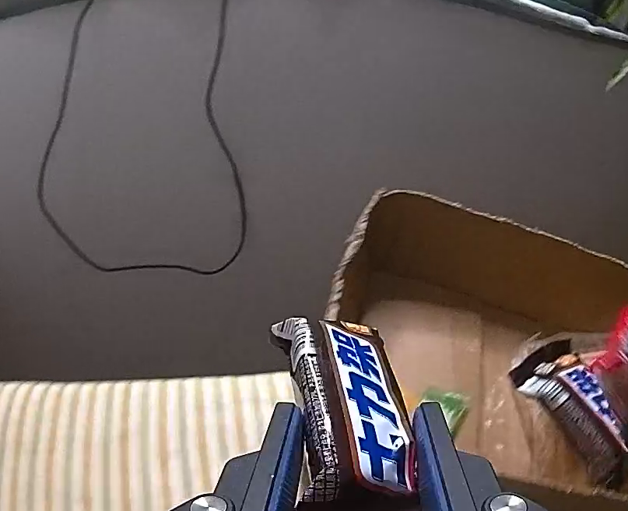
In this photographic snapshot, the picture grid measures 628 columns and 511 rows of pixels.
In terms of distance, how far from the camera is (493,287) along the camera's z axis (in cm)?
29.8

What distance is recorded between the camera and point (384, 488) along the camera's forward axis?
98 mm

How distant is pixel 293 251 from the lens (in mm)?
585

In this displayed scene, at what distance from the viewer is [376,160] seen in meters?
0.53

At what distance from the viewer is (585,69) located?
49.0 cm

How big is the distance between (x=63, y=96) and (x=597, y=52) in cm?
59.6

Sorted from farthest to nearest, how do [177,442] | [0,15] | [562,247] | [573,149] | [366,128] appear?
[573,149]
[366,128]
[0,15]
[562,247]
[177,442]

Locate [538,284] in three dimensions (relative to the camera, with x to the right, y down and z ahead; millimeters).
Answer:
(147, 18, 290)

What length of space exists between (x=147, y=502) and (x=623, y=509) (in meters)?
0.20

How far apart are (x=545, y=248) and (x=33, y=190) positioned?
481 mm

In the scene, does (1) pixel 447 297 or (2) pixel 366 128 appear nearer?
(1) pixel 447 297

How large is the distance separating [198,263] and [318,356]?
45.6 cm

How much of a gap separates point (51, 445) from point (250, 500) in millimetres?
161

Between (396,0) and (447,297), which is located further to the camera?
(396,0)

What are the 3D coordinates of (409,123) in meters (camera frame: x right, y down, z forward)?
(0.103, -0.146, 0.506)

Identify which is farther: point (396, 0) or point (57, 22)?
point (396, 0)

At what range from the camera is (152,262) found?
540 millimetres

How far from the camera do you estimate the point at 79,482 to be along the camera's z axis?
0.18 meters

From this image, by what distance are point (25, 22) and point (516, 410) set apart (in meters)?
0.50

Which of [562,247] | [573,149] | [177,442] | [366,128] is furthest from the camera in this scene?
[573,149]

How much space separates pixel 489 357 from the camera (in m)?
0.27

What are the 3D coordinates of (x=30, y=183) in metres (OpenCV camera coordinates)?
(-0.302, -0.081, 0.441)

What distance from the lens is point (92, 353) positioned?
603mm
